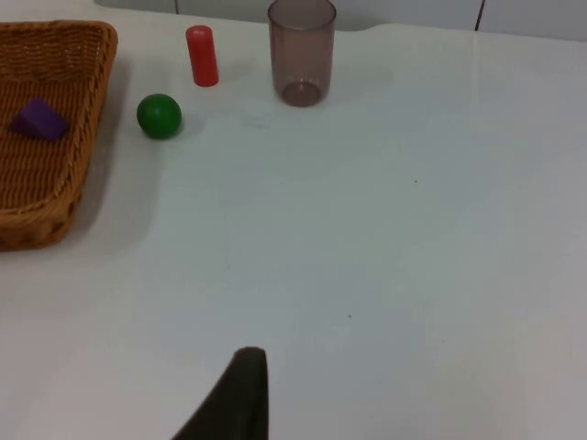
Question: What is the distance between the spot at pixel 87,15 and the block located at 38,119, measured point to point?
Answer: about 28.1 cm

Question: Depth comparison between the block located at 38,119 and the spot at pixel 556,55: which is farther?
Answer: the spot at pixel 556,55

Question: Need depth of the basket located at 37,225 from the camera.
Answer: about 45.2 cm

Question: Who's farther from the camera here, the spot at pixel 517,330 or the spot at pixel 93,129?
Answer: the spot at pixel 93,129

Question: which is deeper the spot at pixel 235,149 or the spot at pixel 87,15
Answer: the spot at pixel 87,15

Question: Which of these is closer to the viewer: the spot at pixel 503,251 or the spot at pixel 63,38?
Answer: the spot at pixel 503,251

